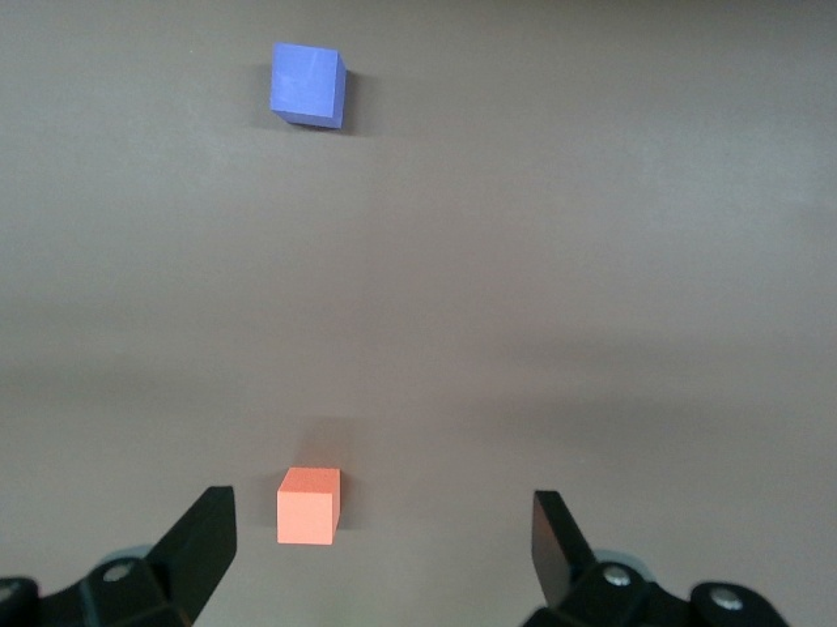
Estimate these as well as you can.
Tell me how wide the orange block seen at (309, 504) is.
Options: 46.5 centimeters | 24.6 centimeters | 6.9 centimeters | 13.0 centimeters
6.9 centimeters
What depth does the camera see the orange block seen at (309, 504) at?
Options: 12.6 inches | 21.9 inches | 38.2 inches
21.9 inches
